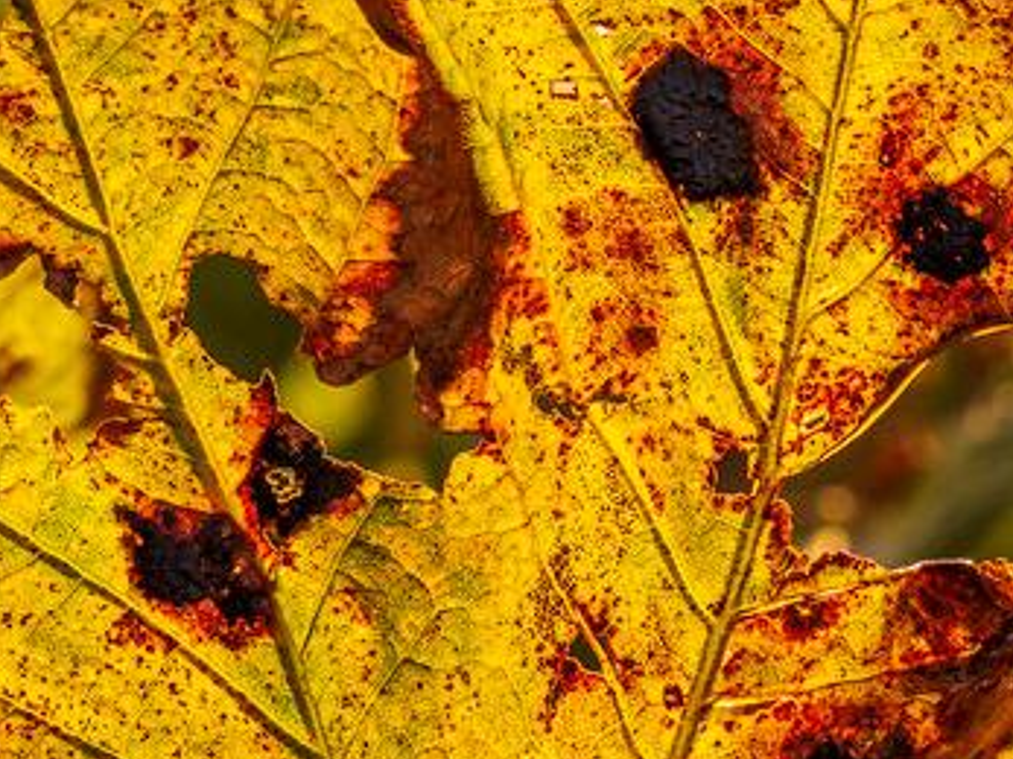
The longest visible dimension of the dark spot on leaf near (696, 126) is 0.012 metres.
The brown blotch near (418, 261) measures 0.011 metres across.
